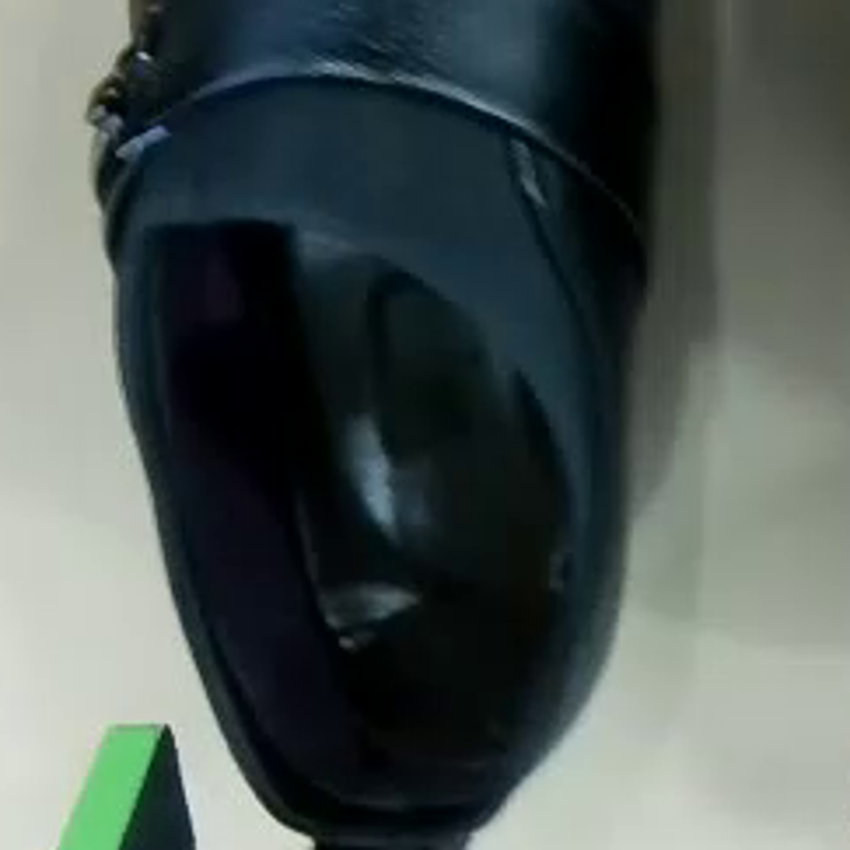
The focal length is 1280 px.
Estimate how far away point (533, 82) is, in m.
0.14
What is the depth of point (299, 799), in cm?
18.4
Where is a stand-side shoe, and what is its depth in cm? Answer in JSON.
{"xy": [386, 218], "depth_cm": 13.6}
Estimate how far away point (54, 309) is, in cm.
26.2
